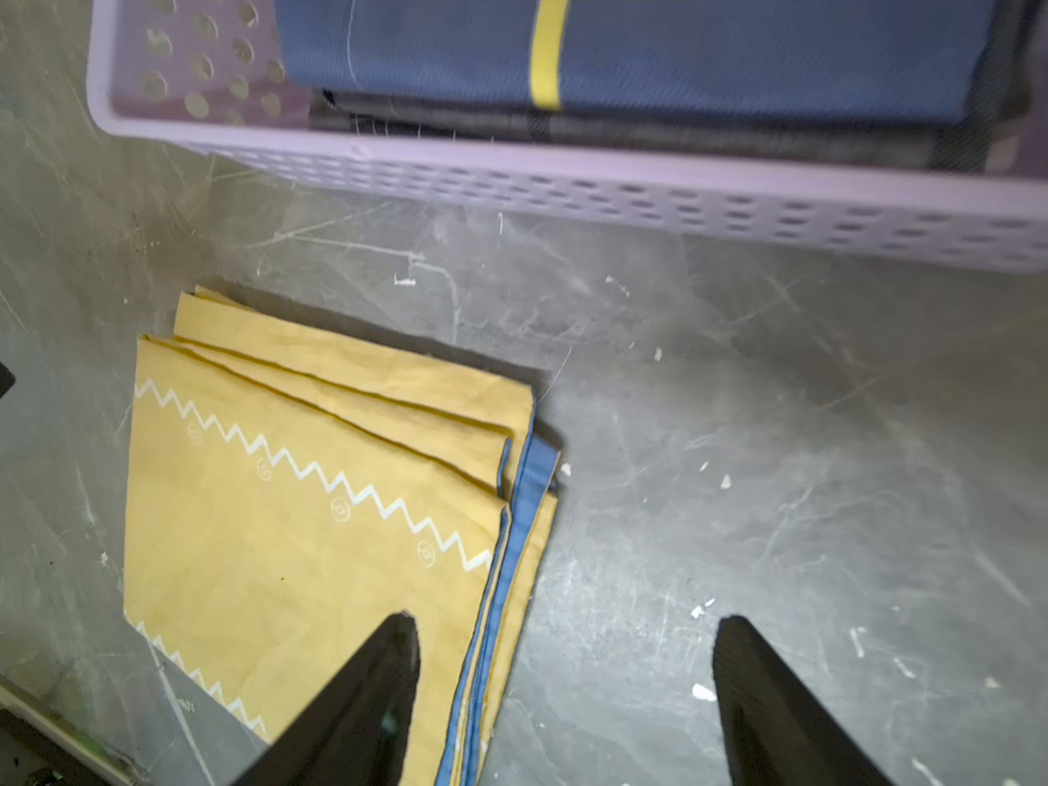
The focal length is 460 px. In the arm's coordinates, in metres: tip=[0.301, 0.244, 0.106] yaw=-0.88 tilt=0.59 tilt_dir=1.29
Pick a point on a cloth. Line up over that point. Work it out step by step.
Cloth: at (807, 40)
Going straight down, the gripper lands at: (646, 508)
Offset right in the picture ≈ 0.051 m
Offset up in the picture ≈ 0.134 m
Picture right, in the arm's axes = (cos(yaw), sin(yaw)) = (cos(-0.88), sin(-0.88)) = (0.637, -0.771)
Picture up, in the arm's axes = (-sin(yaw), cos(yaw)) = (0.771, 0.637)
Move = offset right × picture right + offset up × picture up = 0.051 × (0.637, -0.771) + 0.134 × (0.771, 0.637) = (0.136, 0.046) m
Goal = tip + move = (0.301, 0.244) + (0.136, 0.046) = (0.437, 0.290) m
Distance to move = √(0.136² + 0.046²) = 0.144 m
Lined up before moving (within 0.02 m)? 0.144 ≥ 0.02, so no
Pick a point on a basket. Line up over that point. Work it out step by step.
Basket: at (187, 78)
Going straight down, the gripper lands at: (646, 508)
Offset right in the picture ≈ -0.184 m
Offset up in the picture ≈ 0.168 m
Picture right, in the arm's axes = (cos(yaw), sin(yaw)) = (cos(-0.88), sin(-0.88)) = (0.637, -0.771)
Picture up, in the arm's axes = (-sin(yaw), cos(yaw)) = (0.771, 0.637)
Move = offset right × picture right + offset up × picture up = -0.184 × (0.637, -0.771) + 0.168 × (0.771, 0.637) = (0.012, 0.249) m
Goal = tip + move = (0.301, 0.244) + (0.012, 0.249) = (0.313, 0.493) m
Distance to move = √(0.012² + 0.249²) = 0.249 m
Lined up before moving (within 0.02 m)? 0.249 ≥ 0.02, so no
